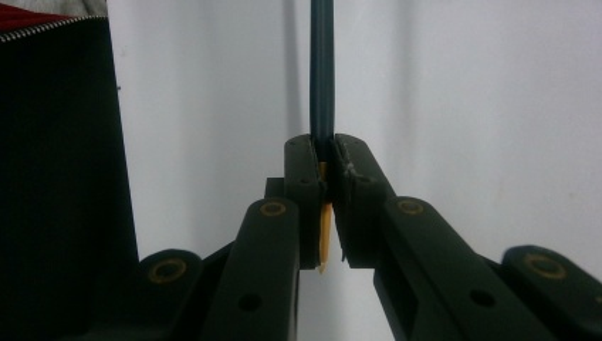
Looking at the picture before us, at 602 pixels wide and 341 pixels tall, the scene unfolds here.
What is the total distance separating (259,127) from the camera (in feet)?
0.558

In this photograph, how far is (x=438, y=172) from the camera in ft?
0.521

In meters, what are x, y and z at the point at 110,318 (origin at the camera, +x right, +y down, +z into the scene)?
(-0.029, 0.023, 0.047)

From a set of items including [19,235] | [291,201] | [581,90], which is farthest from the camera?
[19,235]

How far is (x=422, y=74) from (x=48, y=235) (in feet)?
0.737

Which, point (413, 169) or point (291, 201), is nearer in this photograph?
point (291, 201)

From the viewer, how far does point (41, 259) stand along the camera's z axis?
0.174 meters

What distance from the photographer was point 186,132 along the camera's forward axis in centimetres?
17.6

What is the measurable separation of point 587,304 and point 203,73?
0.176 metres

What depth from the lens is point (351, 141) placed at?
0.092 m

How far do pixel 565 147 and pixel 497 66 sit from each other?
0.052 meters

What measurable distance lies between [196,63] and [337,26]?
3.15 inches

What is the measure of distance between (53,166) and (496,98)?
0.804 feet

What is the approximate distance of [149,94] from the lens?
0.178m

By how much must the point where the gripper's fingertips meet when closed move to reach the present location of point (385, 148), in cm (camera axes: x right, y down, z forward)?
(3.6, -1.8, 4.9)

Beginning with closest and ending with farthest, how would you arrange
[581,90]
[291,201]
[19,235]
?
[291,201]
[581,90]
[19,235]

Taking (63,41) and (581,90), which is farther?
(63,41)

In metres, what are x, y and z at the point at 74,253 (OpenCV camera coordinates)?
(-0.134, 0.049, 0.182)

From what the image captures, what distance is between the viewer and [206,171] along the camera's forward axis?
175 mm

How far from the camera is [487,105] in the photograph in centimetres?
15.4

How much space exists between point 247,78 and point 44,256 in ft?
0.505

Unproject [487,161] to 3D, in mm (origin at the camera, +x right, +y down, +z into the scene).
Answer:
(95, -5, 155)

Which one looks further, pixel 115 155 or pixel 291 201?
pixel 115 155

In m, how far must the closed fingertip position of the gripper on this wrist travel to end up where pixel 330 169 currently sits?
0.019

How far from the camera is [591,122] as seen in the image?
149 millimetres

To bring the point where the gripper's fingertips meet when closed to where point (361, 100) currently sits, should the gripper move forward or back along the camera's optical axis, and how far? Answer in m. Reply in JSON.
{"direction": "forward", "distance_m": 0.050}

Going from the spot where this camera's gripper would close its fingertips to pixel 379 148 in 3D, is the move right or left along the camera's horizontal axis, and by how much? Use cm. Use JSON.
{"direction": "right", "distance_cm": 3.3}
